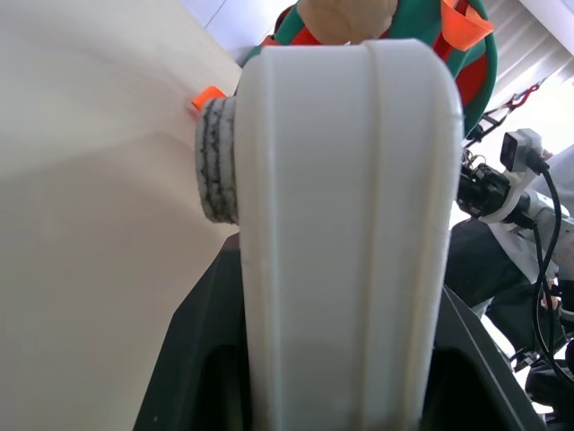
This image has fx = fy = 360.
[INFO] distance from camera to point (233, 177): 6.3 centimetres
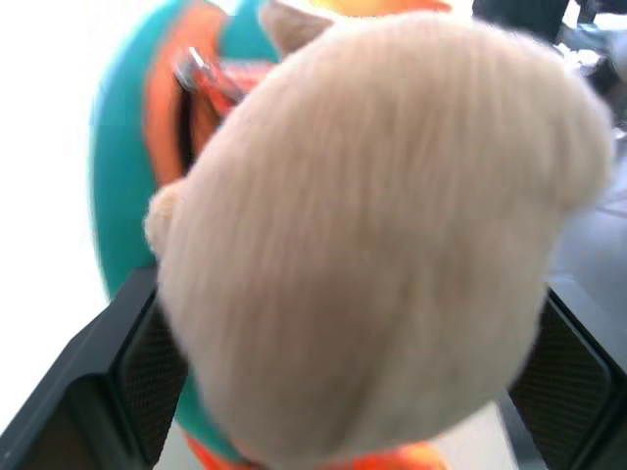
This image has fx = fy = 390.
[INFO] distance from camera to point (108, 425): 6.0 centimetres
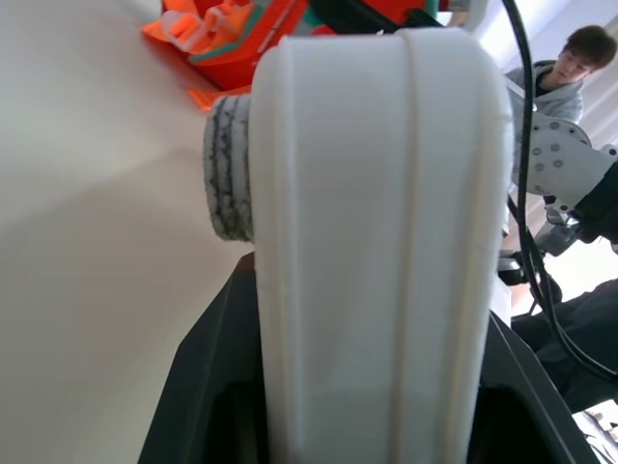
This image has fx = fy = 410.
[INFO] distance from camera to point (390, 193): 5.7 centimetres
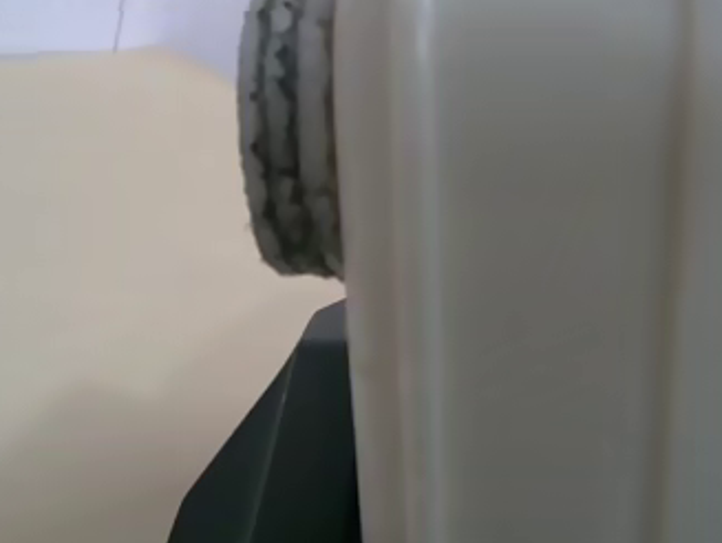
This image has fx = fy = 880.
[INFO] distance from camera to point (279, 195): 6.6 centimetres
